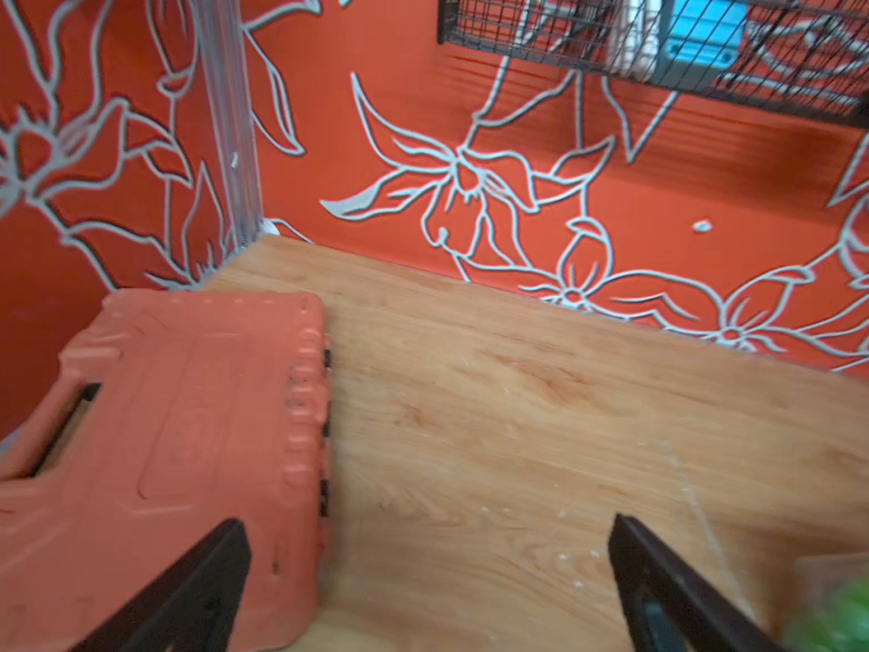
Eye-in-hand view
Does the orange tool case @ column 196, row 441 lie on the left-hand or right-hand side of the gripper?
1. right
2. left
2.
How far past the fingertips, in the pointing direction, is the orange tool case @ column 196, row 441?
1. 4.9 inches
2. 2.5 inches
1.
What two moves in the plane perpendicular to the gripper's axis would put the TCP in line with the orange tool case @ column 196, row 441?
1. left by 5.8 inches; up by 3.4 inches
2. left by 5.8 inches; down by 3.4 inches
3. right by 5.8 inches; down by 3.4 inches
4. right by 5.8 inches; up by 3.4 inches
2.
